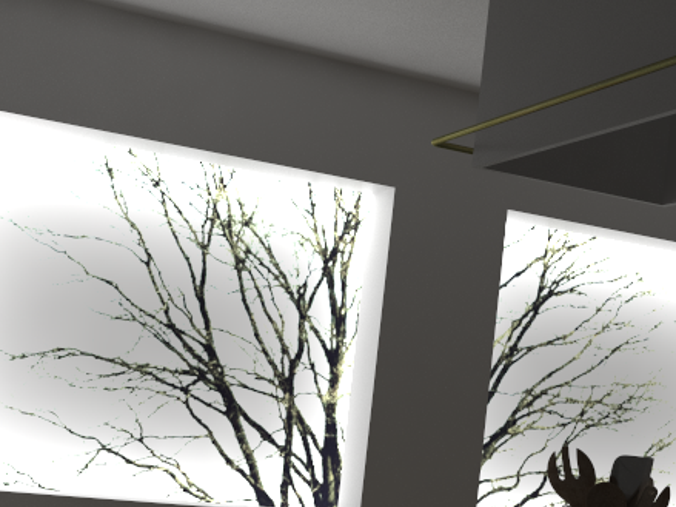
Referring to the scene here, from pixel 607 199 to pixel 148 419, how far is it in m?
2.05

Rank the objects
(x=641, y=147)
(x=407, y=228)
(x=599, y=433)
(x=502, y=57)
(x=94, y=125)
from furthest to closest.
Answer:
(x=599, y=433) → (x=407, y=228) → (x=94, y=125) → (x=641, y=147) → (x=502, y=57)

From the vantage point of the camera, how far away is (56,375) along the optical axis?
5.11 m

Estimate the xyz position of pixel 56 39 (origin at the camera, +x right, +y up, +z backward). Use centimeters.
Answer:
(-95, 72, -480)

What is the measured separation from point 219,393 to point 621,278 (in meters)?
1.93

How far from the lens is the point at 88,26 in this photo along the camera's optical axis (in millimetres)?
4844

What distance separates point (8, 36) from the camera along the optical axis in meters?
4.74

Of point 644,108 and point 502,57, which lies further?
point 502,57

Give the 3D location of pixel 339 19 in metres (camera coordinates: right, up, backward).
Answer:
(0.01, 0.78, -4.67)

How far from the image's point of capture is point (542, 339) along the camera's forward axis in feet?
19.3

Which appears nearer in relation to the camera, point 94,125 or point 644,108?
point 644,108

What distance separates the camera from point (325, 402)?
18.0 feet

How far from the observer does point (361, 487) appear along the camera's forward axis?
5.10 m

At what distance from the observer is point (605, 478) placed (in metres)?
5.96

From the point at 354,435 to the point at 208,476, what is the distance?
1.94ft

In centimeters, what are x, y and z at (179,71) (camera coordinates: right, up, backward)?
(-55, 63, -495)

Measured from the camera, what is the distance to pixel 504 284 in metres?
5.85

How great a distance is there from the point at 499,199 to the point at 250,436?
136 cm

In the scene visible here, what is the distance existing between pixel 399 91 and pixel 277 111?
0.50m

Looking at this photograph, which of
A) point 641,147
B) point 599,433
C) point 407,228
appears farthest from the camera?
point 599,433

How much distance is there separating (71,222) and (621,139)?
310 centimetres

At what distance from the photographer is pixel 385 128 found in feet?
17.2
